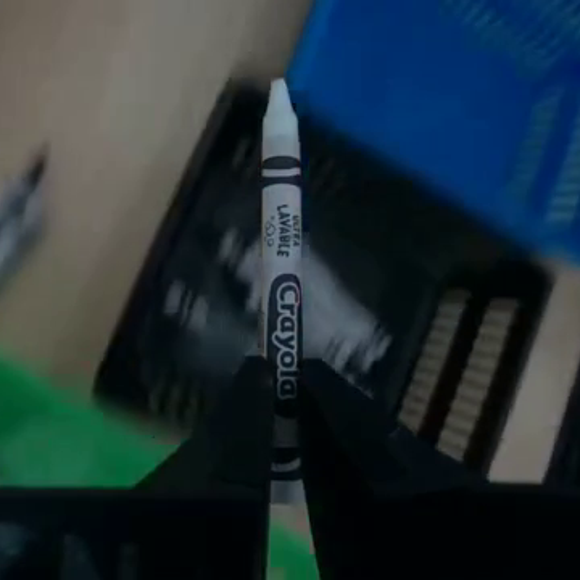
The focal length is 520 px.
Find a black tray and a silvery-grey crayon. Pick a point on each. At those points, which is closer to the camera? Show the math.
Black tray: pixel (445, 287), depth ≈ 24.5 cm
Silvery-grey crayon: pixel (281, 144), depth ≈ 11.4 cm
Comparison: 11.4 < 24.5
Answer: silvery-grey crayon
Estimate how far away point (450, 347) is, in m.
0.238
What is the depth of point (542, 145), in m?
0.257
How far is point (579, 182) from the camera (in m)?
0.234
